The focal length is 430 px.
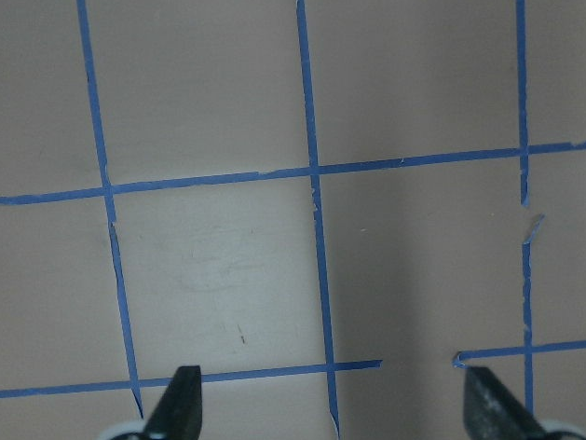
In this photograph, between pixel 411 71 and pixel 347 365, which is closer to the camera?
pixel 411 71

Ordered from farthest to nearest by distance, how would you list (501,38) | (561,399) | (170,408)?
(561,399) > (501,38) > (170,408)

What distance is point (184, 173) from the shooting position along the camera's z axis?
498 millimetres

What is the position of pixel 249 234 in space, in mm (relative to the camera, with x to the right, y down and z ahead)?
(-51, 17, 507)

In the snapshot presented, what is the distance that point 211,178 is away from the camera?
498 millimetres

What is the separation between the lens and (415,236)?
505 mm

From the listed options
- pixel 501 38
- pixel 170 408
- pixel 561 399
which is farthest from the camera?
pixel 561 399

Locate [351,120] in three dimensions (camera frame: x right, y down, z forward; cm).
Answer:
(6.7, -11.3, 48.8)

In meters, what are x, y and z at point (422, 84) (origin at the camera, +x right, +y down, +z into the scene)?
(0.146, -0.152, 0.482)

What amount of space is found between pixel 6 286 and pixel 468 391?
54.9cm

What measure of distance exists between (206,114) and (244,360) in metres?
0.296

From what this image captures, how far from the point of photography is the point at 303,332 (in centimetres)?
52.2

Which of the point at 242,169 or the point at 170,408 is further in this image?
the point at 242,169

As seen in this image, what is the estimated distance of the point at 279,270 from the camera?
1.680ft

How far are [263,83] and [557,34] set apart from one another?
1.090 ft

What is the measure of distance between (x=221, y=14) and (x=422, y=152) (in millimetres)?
273

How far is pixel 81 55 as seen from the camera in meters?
0.482

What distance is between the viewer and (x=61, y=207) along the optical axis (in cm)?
50.4

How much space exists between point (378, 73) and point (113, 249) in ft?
1.206

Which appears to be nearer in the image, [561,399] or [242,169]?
[242,169]

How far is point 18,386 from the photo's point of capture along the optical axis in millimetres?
534

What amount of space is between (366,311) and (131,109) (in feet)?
1.181

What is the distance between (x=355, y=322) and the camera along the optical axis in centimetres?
52.0
